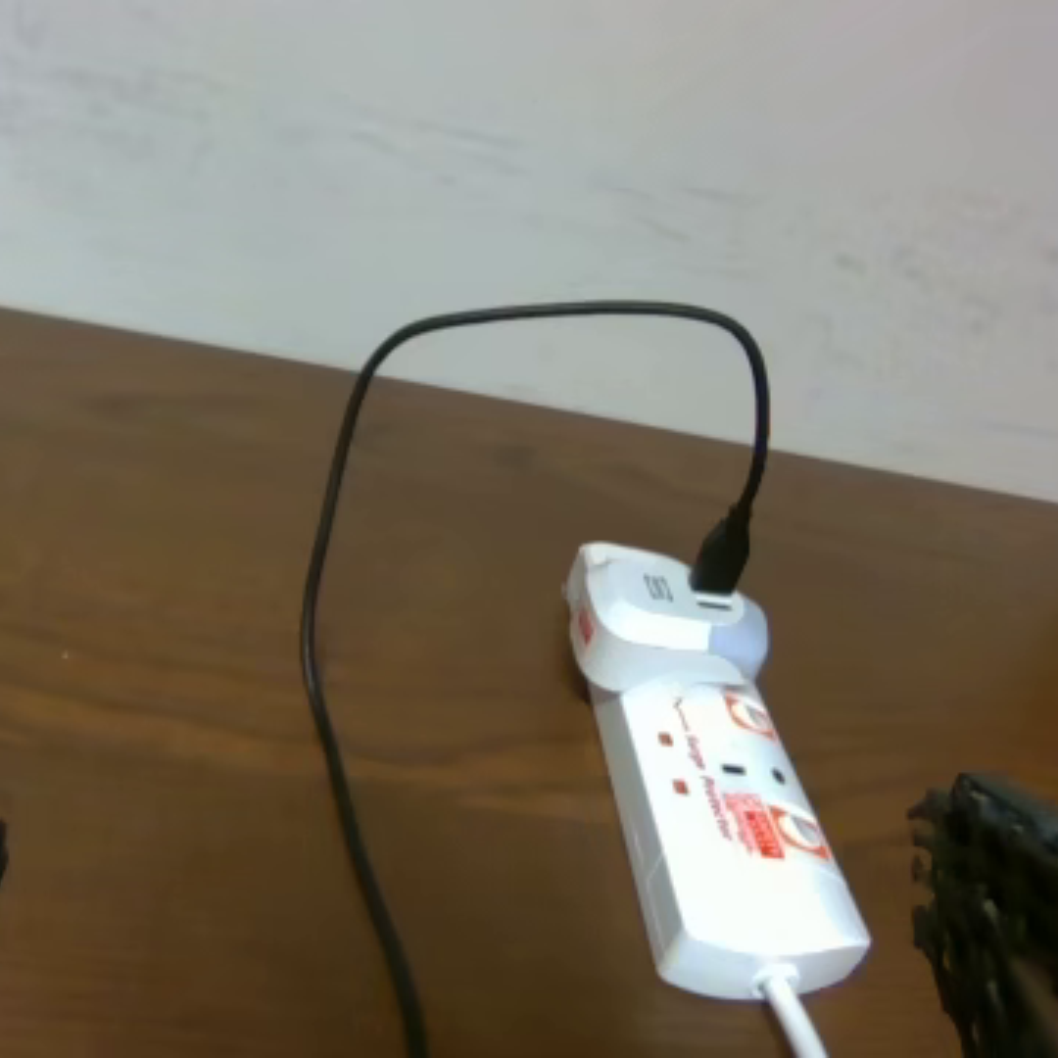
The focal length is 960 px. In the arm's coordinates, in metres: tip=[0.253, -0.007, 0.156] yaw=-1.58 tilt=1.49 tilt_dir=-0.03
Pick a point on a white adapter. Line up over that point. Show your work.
White adapter: pixel (747, 906)
Going straight down, the gripper lands: below the image
Error right in the image ≈ 0.119 m
Error up in the image ≈ 0.126 m
Image right, in the arm's axes = (cos(yaw), sin(yaw)) = (cos(-1.58), sin(-1.58)) = (-0.009, -1.000)
Image up, in the arm's axes = (-sin(yaw), cos(yaw)) = (1.000, -0.009)
Move = error right * image right + error up * image up = 0.119 * (-0.009, -1.000) + 0.126 * (1.000, -0.009) = (0.125, -0.120) m
Target = tip + move = (0.253, -0.007) + (0.125, -0.120) = (0.378, -0.127) m
Distance to move = sqrt(0.125^2 + (-0.120)^2) = 0.173 m
Lined up to begin with (within 0.02 m)? 0.173 >= 0.02, so no
